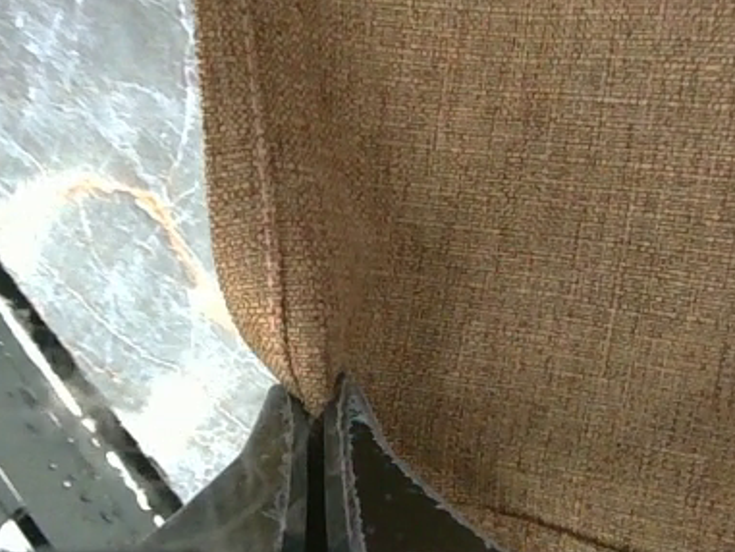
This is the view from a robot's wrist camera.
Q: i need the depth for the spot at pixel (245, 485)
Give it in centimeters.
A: 9.6 centimeters.
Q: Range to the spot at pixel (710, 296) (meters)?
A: 0.138 meters.
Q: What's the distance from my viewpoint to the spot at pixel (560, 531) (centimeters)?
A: 15.4 centimeters.
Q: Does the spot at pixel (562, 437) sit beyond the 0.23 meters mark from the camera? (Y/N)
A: N.
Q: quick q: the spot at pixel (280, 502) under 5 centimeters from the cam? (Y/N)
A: N.
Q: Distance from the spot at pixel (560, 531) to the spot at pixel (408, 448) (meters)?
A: 0.032 meters.
